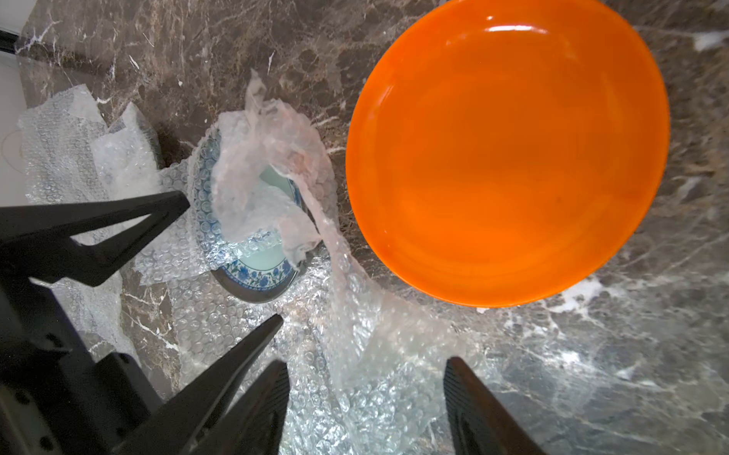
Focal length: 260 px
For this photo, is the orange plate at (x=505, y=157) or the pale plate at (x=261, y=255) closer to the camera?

The orange plate

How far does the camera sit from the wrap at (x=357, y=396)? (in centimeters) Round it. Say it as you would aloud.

Twenty-two centimetres

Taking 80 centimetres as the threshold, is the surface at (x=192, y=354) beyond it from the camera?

No

